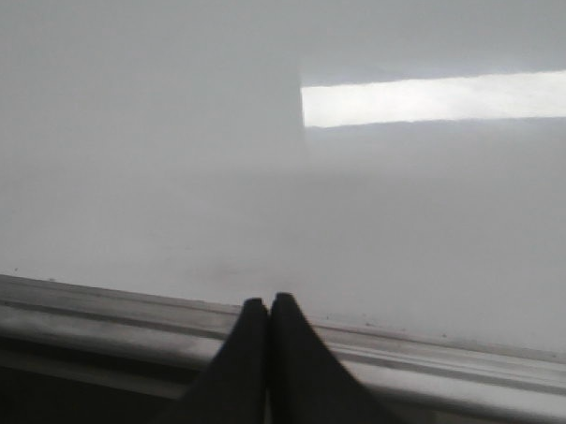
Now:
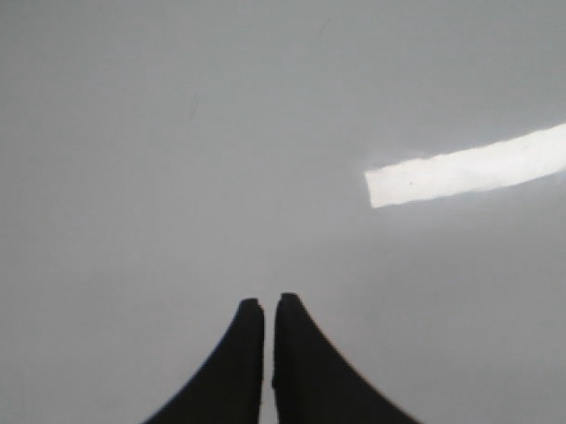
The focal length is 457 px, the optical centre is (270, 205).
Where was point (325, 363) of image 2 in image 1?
on the gripper
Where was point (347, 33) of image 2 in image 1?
out of view
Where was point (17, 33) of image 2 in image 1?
out of view
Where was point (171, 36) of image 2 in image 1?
out of view
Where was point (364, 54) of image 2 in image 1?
out of view
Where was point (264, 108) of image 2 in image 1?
out of view
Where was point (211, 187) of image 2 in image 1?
out of view
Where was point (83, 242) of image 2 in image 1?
out of view
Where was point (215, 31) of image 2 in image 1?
out of view
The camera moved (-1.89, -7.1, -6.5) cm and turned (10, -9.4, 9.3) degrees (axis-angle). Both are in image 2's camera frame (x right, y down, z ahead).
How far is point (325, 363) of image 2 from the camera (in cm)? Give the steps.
In image 1: it moves with the camera, so can't triangulate
Depth by eye ≈ 8.2 cm
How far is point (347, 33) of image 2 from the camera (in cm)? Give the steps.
In image 1: out of view, so can't triangulate
Depth by eye ≈ 30.8 cm
